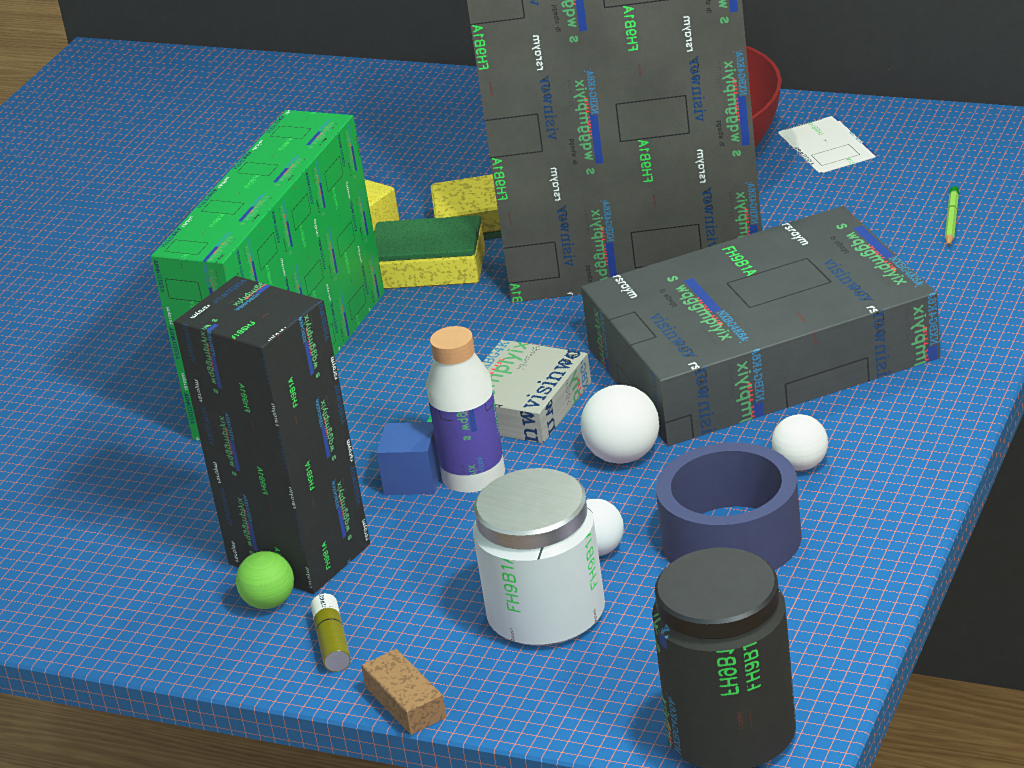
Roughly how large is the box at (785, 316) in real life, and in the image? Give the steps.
True span ≈ 24.2 cm
Opposite edges: (607, 371), (917, 276)
Span in pixels = √((917 − 607)² + (371 − 276)²) = 324 px
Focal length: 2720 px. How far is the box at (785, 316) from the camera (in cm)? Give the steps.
Depth = focal length × true span / span in pixels = 2720 × 24.2 / 324 = 203.2 cm
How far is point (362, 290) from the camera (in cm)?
217.7
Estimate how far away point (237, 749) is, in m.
2.78
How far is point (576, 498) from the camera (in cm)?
177.8
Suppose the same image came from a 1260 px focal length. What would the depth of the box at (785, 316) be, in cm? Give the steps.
Depth = focal length × true span / span in pixels = 1260 × 24.2 / 324 = 94.1 cm
